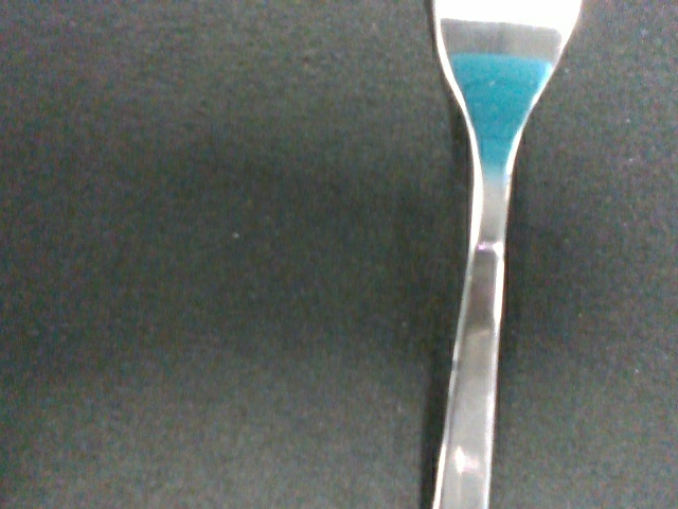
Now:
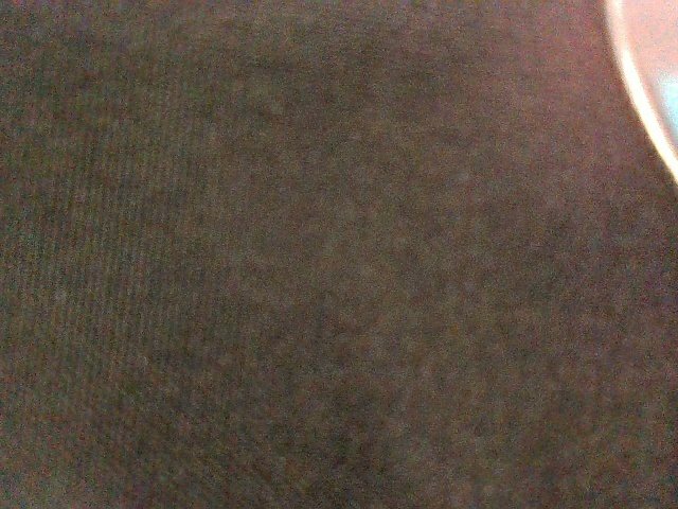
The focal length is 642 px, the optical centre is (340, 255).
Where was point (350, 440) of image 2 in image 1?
[334, 182]
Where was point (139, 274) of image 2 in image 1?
[260, 117]
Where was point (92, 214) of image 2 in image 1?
[244, 94]
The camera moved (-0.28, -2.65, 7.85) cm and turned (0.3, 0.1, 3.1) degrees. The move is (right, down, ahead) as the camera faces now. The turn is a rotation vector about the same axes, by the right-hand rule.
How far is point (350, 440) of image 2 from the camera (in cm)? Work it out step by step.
In image 1: (334, 182)
Lens distortion: small
Corrected for the turn = (334, 182) rotated by (-0.3, -0.1, -3.1) degrees = (329, 186)
Parallax in y = 186 − 440 = -254 px
Pixels from centre = 186 − 255 = -69 px
Depth = (focal length × move down − pixels from centre × move ahead) ÷ parallax = (642 × (-2.65) − (-69) × 7.85) ÷ (-254) = (-1701.3 − (-541.65)) ÷ (-254) = -1159.65 ÷ (-254) = 4.6 cm
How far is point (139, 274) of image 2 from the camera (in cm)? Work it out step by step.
In image 1: (260, 117)
Lens distortion: small
Corrected for the turn = (260, 117) rotated by (-0.3, -0.1, -3.1) degrees = (252, 125)
Parallax in y = 125 − 274 = -149 px
Pixels from centre = 125 − 255 = -130 px
Depth = (focal length × move down − pixels from centre × move ahead) ÷ parallax = (642 × (-2.65) − (-130) × 7.85) ÷ (-149) = (-1701.3 − (-1020.5)) ÷ (-149) = -680.8 ÷ (-149) = 4.6 cm
